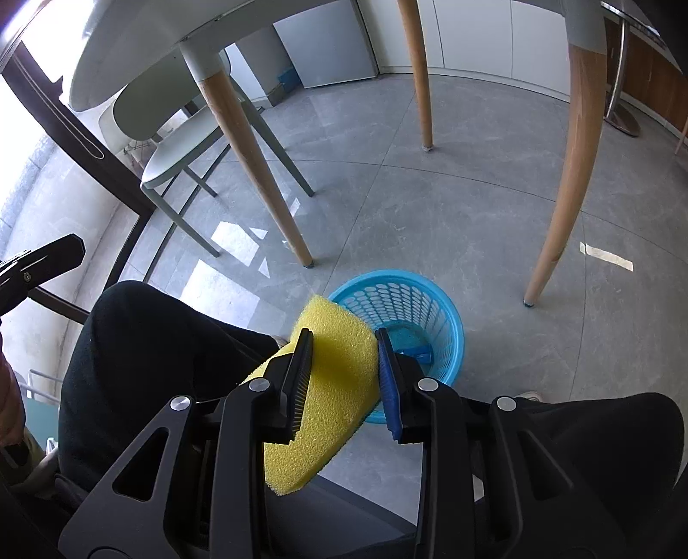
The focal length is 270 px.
| lens-to-point (164, 284) distance | 41.5 inches. |
| point (441, 137) distance from viewpoint | 35.8 inches. |
| closer to camera (the yellow sponge at (331, 387) vs the blue bin at (447, 318)) | The yellow sponge. |
| point (495, 266) distance from viewpoint | 25.6 inches. |
| measured depth of point (327, 333) | 4.8 inches. |
| point (546, 132) camera depth | 30.4 inches. |
| nearer of point (563, 307) and point (418, 88) | Point (563, 307). |
